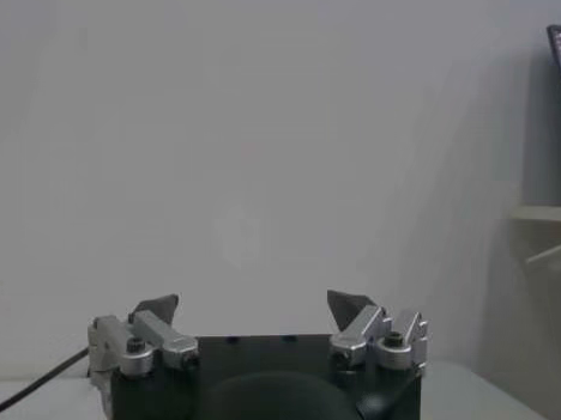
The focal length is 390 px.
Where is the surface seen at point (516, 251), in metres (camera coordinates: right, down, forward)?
(0.337, 0.060, 0.594)

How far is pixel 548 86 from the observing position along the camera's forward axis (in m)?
0.600

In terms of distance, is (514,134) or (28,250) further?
(514,134)

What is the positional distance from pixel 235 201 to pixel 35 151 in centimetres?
24.9

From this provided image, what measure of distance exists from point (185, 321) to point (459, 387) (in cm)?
34.8

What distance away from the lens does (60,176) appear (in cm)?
45.1

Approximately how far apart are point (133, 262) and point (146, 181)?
0.335ft

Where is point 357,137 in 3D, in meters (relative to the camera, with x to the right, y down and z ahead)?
(0.101, -0.097, 0.534)

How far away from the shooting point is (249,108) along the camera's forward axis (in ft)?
1.637

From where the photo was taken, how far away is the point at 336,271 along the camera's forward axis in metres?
0.531

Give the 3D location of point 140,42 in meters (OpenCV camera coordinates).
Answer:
(-0.171, -0.206, 0.466)

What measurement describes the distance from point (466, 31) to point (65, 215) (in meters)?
0.589

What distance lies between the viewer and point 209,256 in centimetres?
49.2

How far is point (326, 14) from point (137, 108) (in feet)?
0.899

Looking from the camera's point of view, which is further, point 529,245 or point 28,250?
point 529,245

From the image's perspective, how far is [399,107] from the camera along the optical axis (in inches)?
21.53

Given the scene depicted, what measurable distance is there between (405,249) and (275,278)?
0.186 m

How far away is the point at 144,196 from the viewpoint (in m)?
0.472

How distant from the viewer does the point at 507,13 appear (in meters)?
0.582

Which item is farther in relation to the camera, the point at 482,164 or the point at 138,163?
the point at 482,164

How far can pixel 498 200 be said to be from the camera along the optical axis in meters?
0.585
